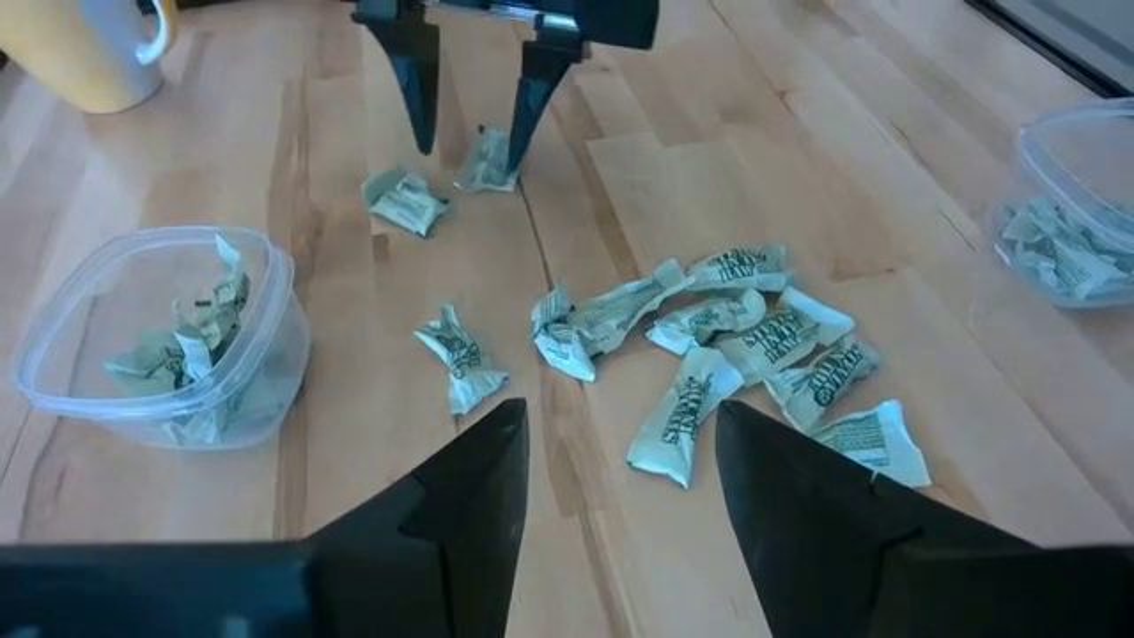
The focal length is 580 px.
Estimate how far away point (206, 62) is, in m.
0.42
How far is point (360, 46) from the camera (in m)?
0.43
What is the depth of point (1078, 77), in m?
0.37
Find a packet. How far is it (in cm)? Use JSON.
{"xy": [706, 381], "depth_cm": 23.6}
